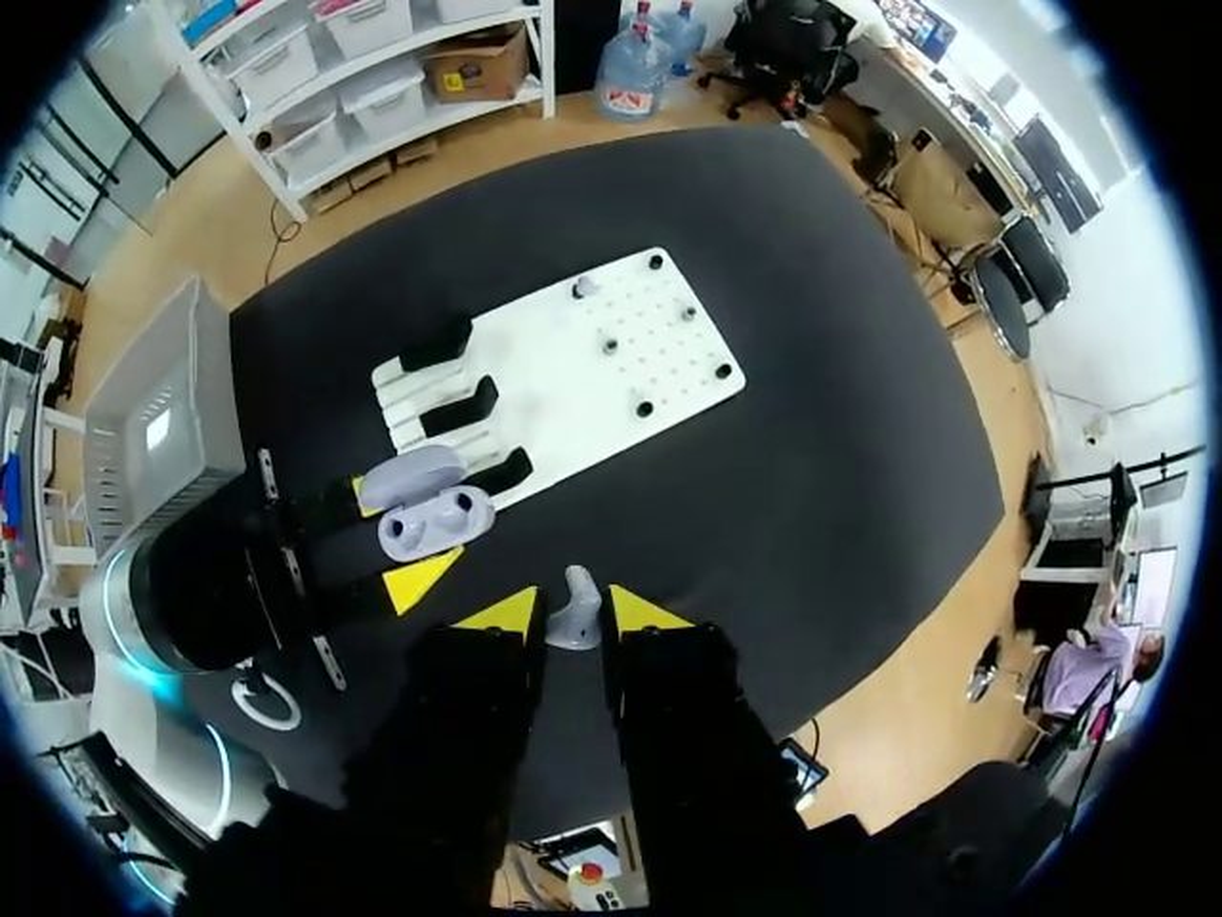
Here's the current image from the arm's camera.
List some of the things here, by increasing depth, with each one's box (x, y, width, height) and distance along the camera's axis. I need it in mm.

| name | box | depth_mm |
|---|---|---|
| white plastic board | [372, 248, 375, 262] | 331 |
| cardboard box | [313, 176, 40, 38] | 1150 |
| cardboard box | [348, 157, 45, 36] | 1157 |
| cardboard box | [393, 136, 44, 32] | 1187 |

